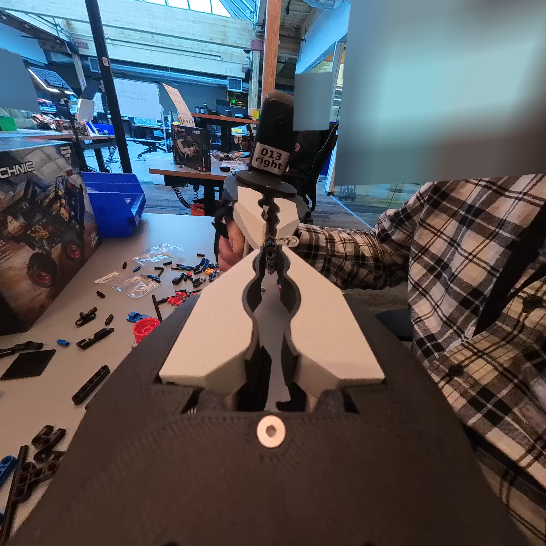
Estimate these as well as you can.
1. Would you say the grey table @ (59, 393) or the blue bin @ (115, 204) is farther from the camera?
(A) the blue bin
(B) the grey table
(A) the blue bin
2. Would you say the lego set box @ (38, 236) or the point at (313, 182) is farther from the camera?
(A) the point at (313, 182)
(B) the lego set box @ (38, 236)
(A) the point at (313, 182)
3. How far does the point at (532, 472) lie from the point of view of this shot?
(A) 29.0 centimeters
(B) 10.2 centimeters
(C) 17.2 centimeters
(C) 17.2 centimeters
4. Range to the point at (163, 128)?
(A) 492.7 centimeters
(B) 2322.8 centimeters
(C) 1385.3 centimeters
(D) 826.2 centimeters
(A) 492.7 centimeters
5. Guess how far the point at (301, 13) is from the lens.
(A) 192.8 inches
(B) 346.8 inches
(A) 192.8 inches
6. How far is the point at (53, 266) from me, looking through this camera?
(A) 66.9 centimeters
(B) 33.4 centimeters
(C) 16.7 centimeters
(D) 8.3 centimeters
(B) 33.4 centimeters
